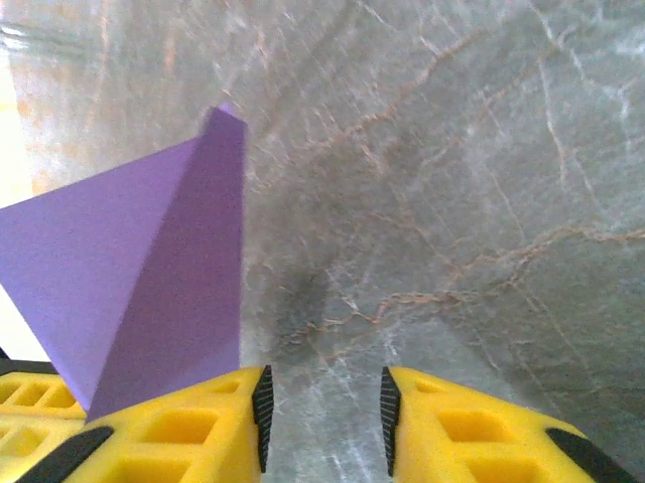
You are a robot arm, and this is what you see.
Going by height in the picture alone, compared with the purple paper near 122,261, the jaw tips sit lower.
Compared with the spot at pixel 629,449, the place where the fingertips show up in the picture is higher.
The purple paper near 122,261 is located 64 mm from the end effector's fingertips.
